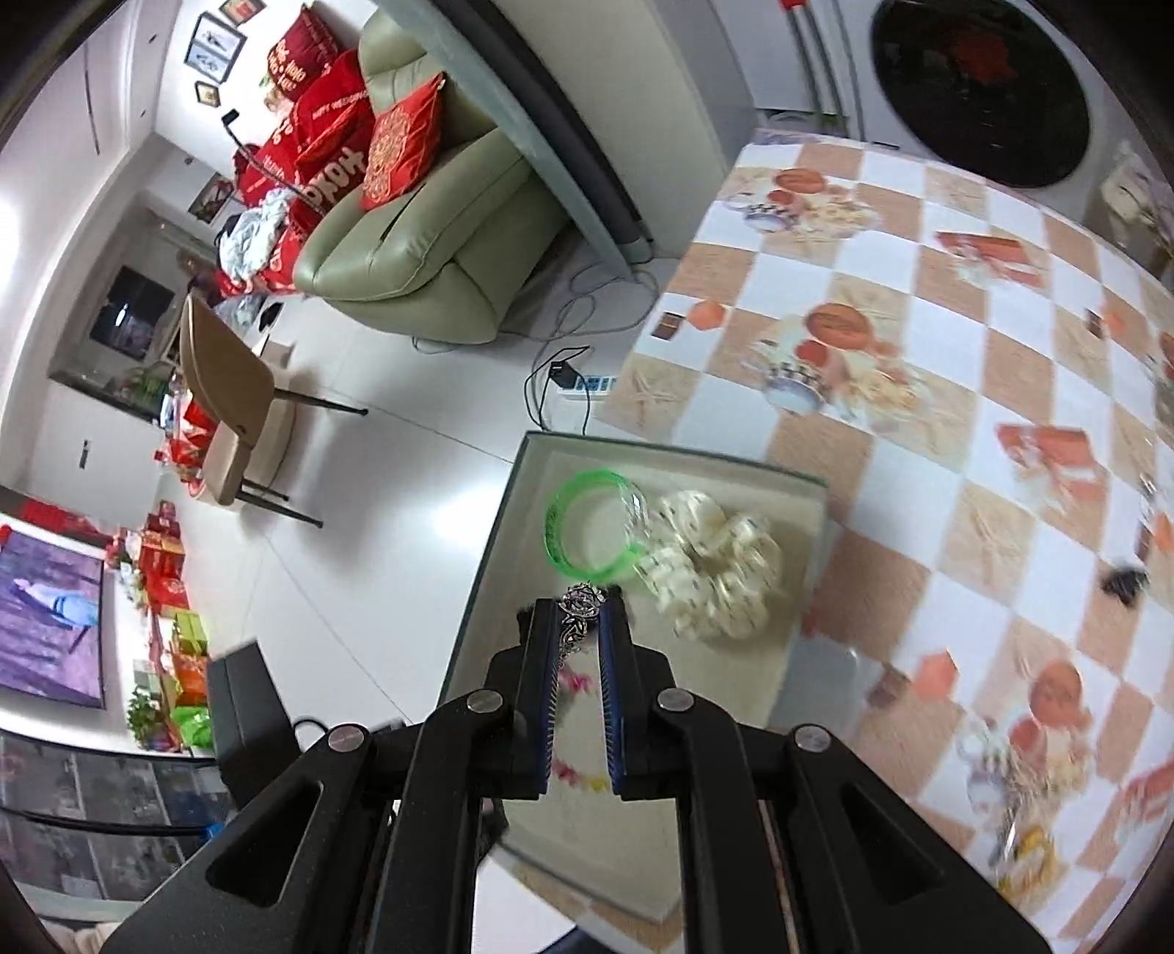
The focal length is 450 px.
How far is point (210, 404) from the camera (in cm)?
101.5
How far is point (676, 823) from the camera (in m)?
0.229
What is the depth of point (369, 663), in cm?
118.7
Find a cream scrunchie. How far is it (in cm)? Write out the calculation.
Position in the image: (711, 571)
Edges: (683, 637), (726, 516)
Size in the image = √((726 - 683)² + (637 - 516)²) = 128 px
Physical size ≈ 7.4 cm
Depth = focal length × physical size / size in the image = 450 × 7.4 / 128 = 26.0 cm
